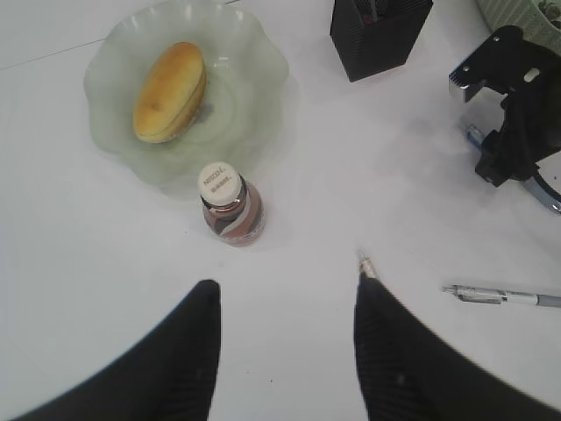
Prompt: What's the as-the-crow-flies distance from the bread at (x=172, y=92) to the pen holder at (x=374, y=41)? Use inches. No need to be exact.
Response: 9

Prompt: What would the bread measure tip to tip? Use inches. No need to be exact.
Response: 5

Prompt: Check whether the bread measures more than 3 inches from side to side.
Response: No

